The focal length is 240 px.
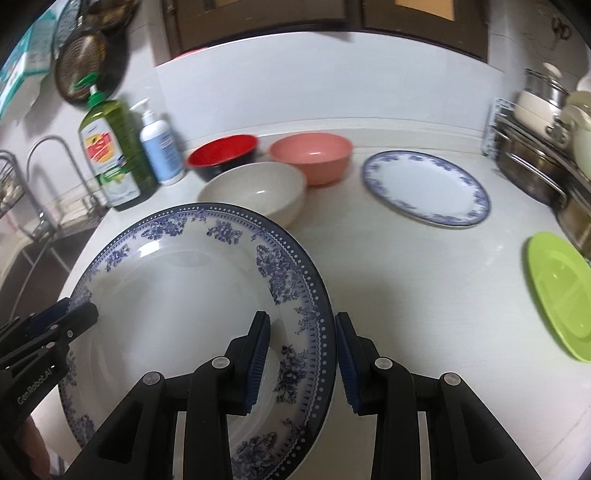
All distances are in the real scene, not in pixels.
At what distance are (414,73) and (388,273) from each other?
1.331 ft

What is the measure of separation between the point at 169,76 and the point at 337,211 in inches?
15.95

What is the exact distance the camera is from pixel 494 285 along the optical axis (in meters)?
0.186

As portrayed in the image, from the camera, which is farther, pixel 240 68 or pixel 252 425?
pixel 240 68

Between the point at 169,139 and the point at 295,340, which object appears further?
the point at 169,139

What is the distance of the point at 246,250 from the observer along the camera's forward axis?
0.495ft

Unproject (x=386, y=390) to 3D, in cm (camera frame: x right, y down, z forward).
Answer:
(2.9, 4.8, 6.0)

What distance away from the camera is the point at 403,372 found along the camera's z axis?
0.218 ft

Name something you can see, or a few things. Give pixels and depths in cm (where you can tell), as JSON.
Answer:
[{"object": "smaller blue-rimmed plate", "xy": [424, 187], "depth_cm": 32.6}, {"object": "pink bowl", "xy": [311, 156], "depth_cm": 37.9}, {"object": "green plate", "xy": [563, 294]}, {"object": "red-and-black bowl", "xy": [221, 152], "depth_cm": 38.5}, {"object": "white bowl", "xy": [255, 191], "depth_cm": 31.1}]

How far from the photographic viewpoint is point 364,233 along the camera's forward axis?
10.42 inches

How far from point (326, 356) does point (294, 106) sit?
1.407 ft

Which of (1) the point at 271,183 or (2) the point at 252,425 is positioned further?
(1) the point at 271,183

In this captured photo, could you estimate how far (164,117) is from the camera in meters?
0.380

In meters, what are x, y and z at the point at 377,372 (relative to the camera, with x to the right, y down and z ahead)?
(0.028, 0.045, 0.068)

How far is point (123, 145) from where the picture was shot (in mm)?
309

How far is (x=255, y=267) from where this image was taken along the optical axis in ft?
0.470

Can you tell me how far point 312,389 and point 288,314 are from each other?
0.136ft

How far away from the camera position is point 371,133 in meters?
0.422
